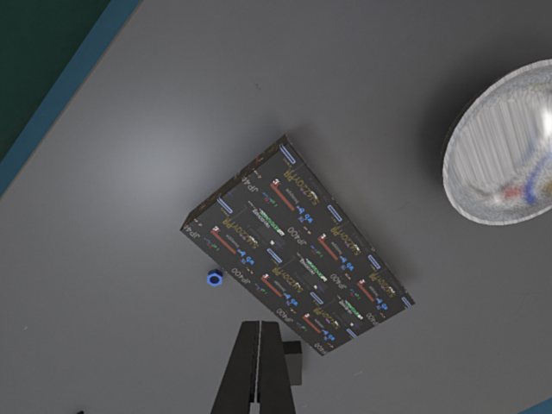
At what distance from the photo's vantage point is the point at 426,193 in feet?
0.733

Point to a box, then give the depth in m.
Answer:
[297,250], 0.205 m

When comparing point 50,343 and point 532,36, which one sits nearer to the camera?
point 532,36

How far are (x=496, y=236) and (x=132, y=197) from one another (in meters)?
0.313

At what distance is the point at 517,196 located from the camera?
0.698 feet

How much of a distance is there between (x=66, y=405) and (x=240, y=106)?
39.1 cm

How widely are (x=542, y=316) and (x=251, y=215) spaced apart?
1.096 feet

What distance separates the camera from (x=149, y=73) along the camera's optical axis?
17.9cm

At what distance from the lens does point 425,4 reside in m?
0.170

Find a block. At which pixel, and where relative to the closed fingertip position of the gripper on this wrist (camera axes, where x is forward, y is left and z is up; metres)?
(293, 360), offset (0.159, -0.025, -0.106)

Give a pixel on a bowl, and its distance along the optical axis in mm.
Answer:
[502,149], 207 mm

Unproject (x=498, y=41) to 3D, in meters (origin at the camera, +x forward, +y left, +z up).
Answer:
(0.180, -0.147, 0.109)

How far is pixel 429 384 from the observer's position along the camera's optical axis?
328mm

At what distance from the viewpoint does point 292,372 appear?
0.285 m

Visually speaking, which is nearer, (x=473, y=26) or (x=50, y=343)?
(x=473, y=26)

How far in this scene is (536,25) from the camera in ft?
0.581

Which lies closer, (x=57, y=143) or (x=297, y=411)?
(x=57, y=143)

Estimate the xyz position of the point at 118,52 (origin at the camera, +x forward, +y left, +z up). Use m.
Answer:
(0.173, 0.100, 0.098)

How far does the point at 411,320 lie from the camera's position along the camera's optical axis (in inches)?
11.13

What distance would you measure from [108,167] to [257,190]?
11.6 centimetres

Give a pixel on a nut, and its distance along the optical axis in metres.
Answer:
(215, 280), 0.248 metres
